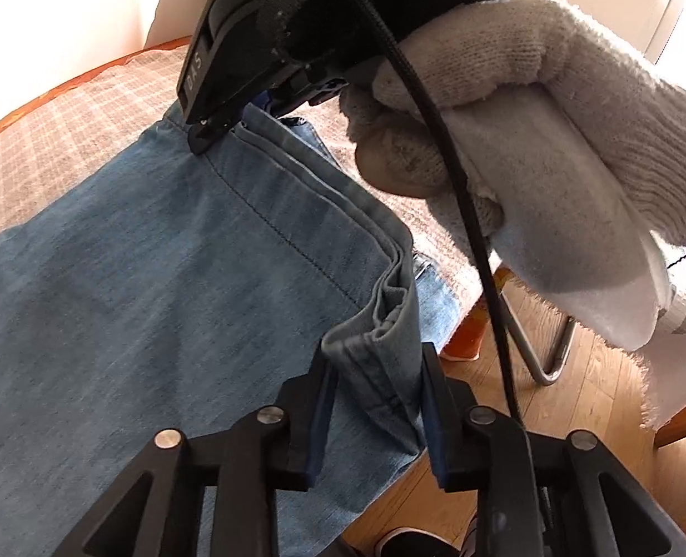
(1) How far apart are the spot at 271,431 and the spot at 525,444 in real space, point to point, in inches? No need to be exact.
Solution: 2 in.
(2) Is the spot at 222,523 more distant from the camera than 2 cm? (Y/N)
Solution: Y.
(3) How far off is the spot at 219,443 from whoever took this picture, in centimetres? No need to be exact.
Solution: 8 cm.
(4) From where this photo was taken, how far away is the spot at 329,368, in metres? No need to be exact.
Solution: 0.10 m.
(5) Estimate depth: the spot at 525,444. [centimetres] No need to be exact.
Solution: 6 cm.
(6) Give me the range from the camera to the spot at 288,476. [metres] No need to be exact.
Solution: 0.06 m.
